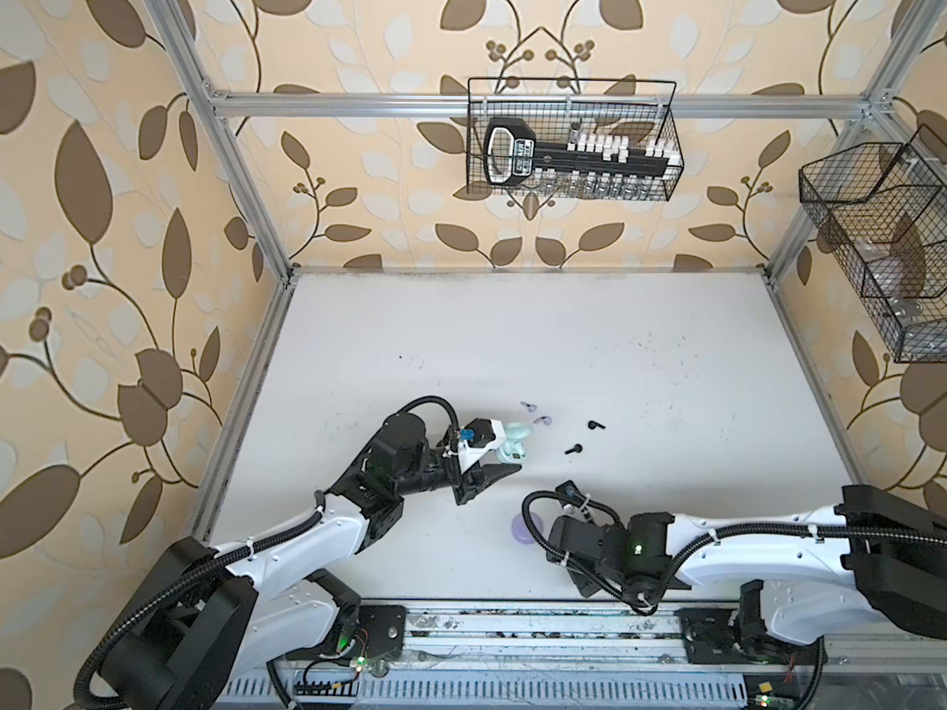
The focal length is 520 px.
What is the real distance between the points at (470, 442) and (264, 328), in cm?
73.0
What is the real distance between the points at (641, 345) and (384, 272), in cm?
62.4
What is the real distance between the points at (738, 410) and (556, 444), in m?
0.355
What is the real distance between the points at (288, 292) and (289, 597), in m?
0.774
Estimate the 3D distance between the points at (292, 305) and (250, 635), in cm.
79.1
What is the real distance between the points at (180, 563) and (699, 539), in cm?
48.8
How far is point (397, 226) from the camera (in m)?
1.164
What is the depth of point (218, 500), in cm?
90.5
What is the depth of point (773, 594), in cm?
63.2
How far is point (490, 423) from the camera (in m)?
0.686
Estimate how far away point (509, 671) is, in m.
0.724
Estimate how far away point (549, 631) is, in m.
0.762
